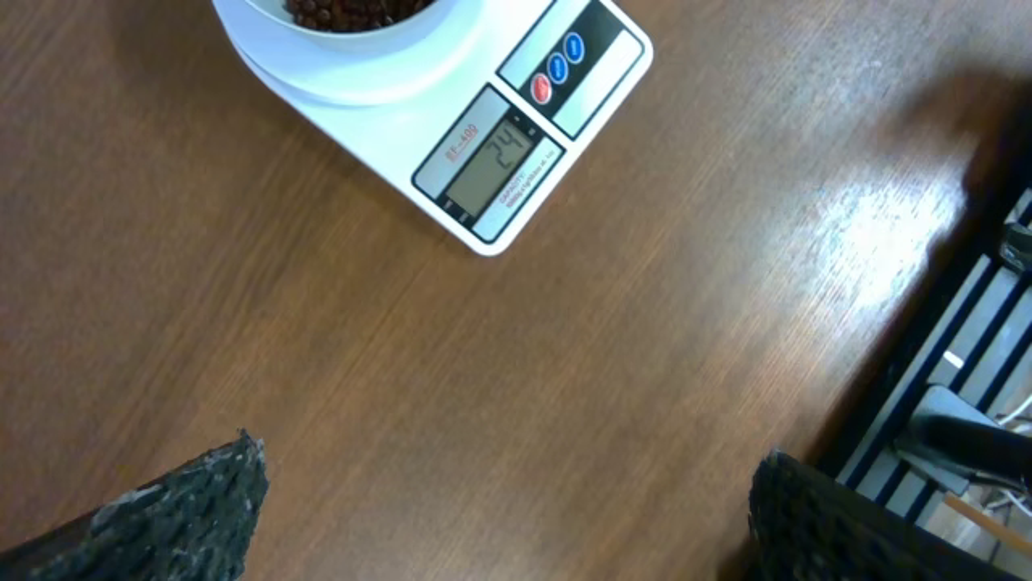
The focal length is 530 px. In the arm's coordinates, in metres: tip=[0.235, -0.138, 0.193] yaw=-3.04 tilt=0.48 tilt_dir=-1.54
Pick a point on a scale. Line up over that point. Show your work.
Scale: at (468, 97)
Spot straight below the gripper: (501, 359)
Offset right in the image ≈ -0.020 m
Offset up in the image ≈ 0.140 m
Image right, in the arm's axes = (cos(yaw), sin(yaw)) = (cos(-3.04), sin(-3.04)) = (-0.995, -0.101)
Image up, in the arm's axes = (-sin(yaw), cos(yaw)) = (0.101, -0.995)
Move = offset right × image right + offset up × image up = -0.020 × (-0.995, -0.101) + 0.140 × (0.101, -0.995) = (0.034, -0.137) m
Target = tip + move = (0.235, -0.138) + (0.034, -0.137) = (0.269, -0.275) m
Length of the move = √(0.034² + (-0.137)²) = 0.141 m
Already lined up (within 0.02 m)? 0.141 ≥ 0.02, so no
